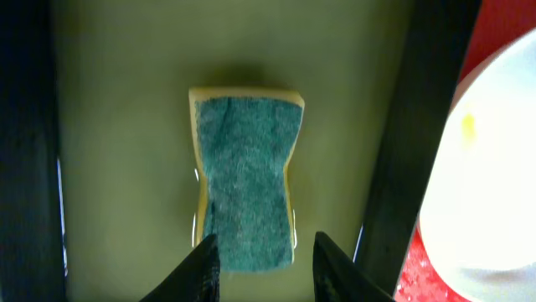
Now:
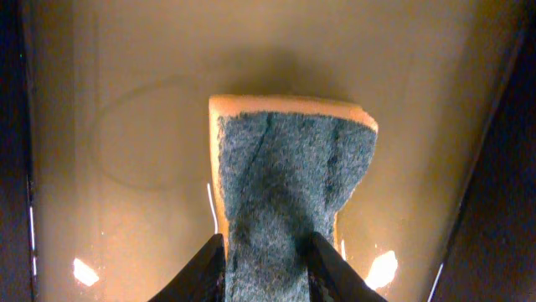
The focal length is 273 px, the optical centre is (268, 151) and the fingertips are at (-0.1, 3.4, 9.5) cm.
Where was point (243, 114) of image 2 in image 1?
[211, 99]
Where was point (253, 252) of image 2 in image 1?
[224, 196]
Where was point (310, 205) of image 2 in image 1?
[261, 159]
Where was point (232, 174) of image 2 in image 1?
[206, 140]
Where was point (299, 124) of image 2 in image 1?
[249, 104]
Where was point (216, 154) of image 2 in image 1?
[195, 128]
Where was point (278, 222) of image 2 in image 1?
[239, 172]
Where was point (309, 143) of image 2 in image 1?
[256, 117]
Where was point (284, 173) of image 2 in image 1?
[241, 138]
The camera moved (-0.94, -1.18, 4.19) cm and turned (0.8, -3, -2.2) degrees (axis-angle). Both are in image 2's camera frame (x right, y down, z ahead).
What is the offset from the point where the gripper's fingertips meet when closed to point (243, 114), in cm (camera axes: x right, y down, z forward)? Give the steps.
Same point in image 1: (211, 99)
Lens distortion: small, but there's too little parallax to triangulate reliably
Depth ≈ 7.9 cm
Right of the camera = (x - centre x) * depth / focal length = (243 - 268) * 7.9 / 273 = -0.7 cm
Down from the camera = (y - centre y) * depth / focal length = (114 - 151) * 7.9 / 273 = -1.1 cm
Offset = (right, down, depth) - fingertips = (-0.7, -1.1, 7.9) - (-0.1, 3.4, 9.5) = (-0.6, -4.5, -1.6) cm
Between the fingers? no
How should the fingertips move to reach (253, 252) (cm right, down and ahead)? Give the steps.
Same point in image 1: (224, 196)
Lens distortion: small
Corrected for the turn = (224, 196) rotated by (-0.8, 3, 2.2) degrees = (237, 198)
Disparity in y = 198 - 252 = -54 px
Pixels from centre = 198 - 151 = 47 px
Depth = (focal length * move down - pixels from centre * move ahead) / disparity = (273 * (-1.18) - 47 * 4.19) / (-54) = (-322.14 - 196.93) / (-54) = -519.07 / (-54) = 9.6 cm
Right of the camera = (x - centre x) * depth / focal length = (253 - 268) * 9.6 / 273 = -0.5 cm
Down from the camera = (y - centre y) * depth / focal length = (252 - 151) * 9.6 / 273 = 3.6 cm
Offset = (right, down, depth) - fingertips = (-0.5, 3.6, 9.6) - (-0.1, 3.4, 9.5) = (-0.4, 0.2, 0.1) cm
Between the fingers? yes
